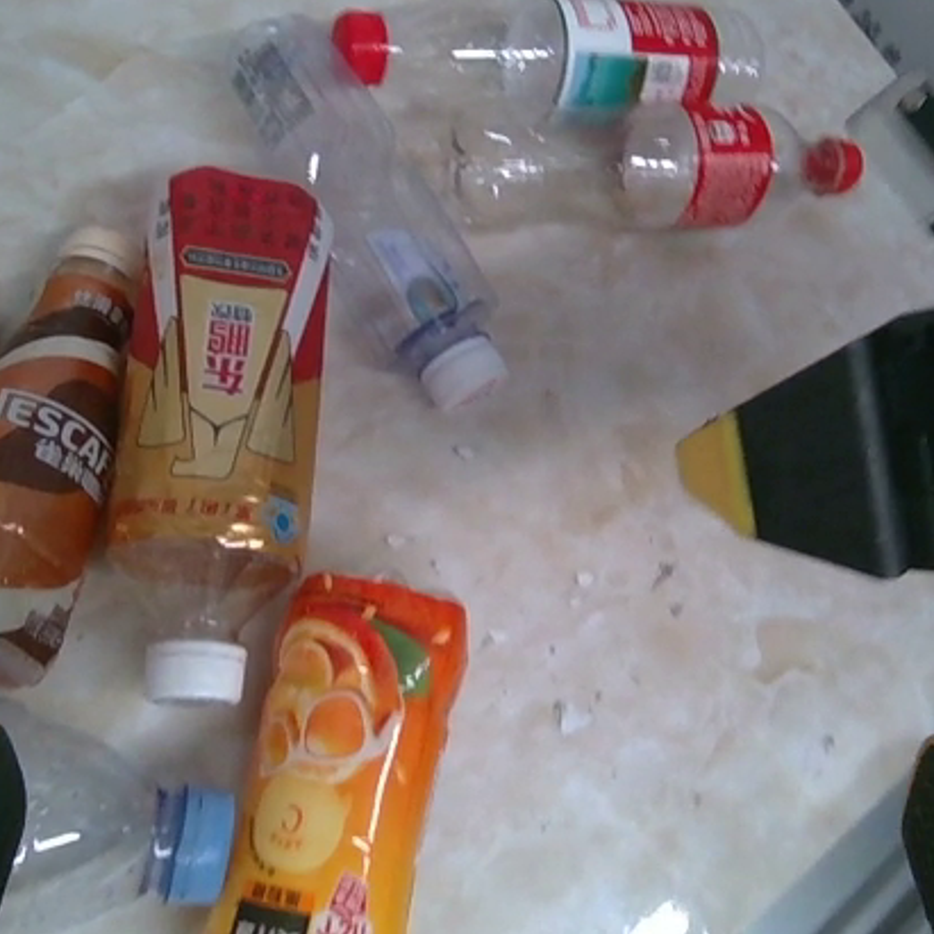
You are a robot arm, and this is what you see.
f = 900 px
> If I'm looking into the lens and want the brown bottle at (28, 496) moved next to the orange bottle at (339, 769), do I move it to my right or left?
Left.
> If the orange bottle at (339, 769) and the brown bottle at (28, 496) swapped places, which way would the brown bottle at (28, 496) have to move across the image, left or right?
Right.
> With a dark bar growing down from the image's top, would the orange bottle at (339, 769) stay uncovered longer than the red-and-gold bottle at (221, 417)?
Yes.
